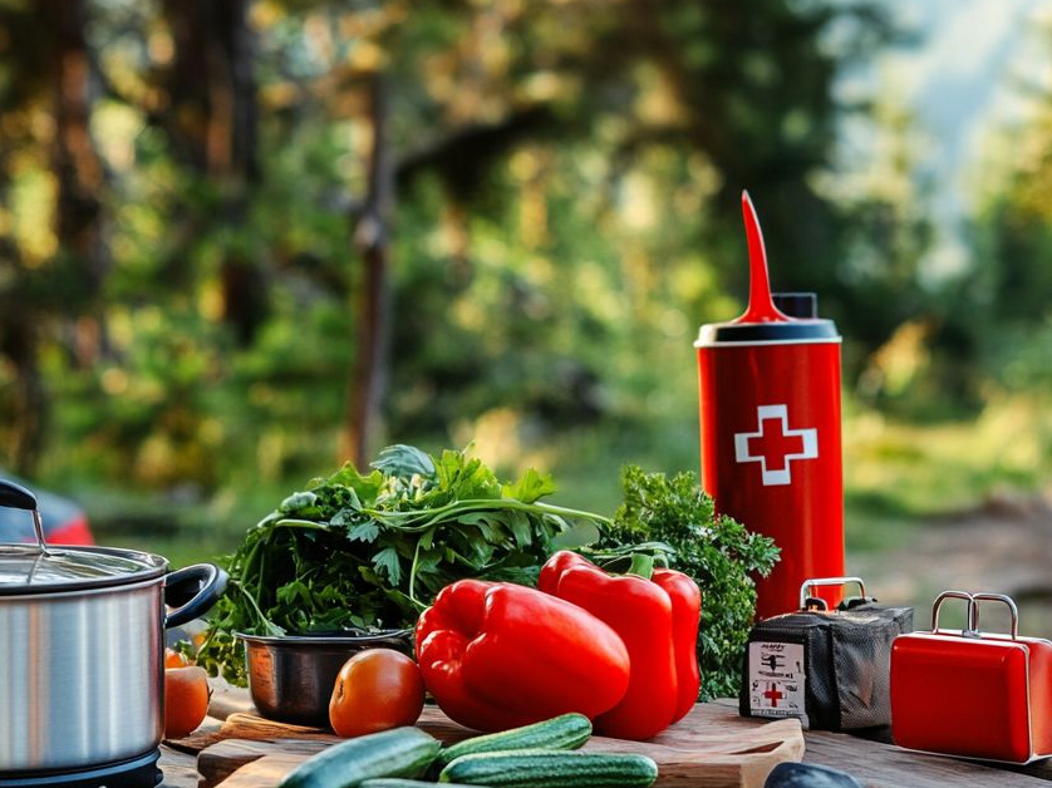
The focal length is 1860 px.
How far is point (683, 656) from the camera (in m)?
2.221
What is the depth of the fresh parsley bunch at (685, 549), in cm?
239.5
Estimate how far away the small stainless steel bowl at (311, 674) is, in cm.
222.3
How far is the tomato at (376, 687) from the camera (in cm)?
211.9
